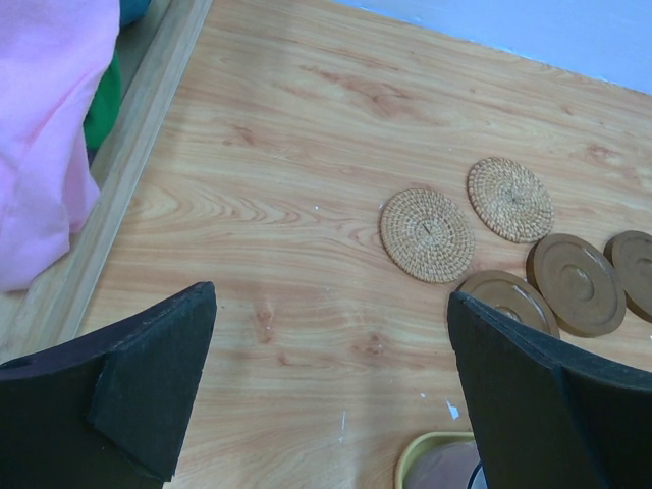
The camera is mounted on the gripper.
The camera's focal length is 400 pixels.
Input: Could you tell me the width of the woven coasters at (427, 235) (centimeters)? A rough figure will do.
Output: Around 10 centimeters
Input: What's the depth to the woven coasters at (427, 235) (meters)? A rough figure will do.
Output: Around 0.38 meters
